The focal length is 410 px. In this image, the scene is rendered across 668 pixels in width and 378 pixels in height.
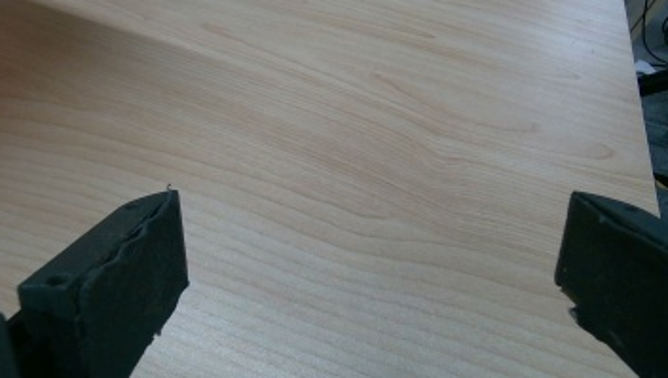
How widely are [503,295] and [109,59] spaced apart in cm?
23.9

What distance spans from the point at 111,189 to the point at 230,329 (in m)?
0.09

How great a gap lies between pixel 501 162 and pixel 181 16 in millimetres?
215

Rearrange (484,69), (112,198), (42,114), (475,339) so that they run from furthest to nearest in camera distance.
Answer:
(484,69)
(42,114)
(112,198)
(475,339)

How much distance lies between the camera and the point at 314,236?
0.589 feet

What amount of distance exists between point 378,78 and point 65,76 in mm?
174

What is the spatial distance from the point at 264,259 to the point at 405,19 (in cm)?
20.0

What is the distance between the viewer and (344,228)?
0.18 m

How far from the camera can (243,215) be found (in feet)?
0.60

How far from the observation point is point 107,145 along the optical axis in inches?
7.79

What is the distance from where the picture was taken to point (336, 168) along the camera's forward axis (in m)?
0.20

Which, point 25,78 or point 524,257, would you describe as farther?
point 25,78

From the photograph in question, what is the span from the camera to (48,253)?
0.16 meters

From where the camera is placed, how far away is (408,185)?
0.20 meters

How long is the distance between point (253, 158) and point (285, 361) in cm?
9.5

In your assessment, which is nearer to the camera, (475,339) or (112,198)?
(475,339)

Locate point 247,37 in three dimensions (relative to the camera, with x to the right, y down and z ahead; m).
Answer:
(-0.054, -0.095, 0.256)

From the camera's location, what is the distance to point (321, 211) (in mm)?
188

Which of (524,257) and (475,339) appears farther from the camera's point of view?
(524,257)

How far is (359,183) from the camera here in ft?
0.65

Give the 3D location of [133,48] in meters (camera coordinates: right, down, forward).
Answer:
(-0.118, -0.083, 0.240)

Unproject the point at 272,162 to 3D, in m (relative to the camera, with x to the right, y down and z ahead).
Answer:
(-0.030, -0.013, 0.201)

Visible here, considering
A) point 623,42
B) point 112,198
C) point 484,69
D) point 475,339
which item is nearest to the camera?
point 475,339
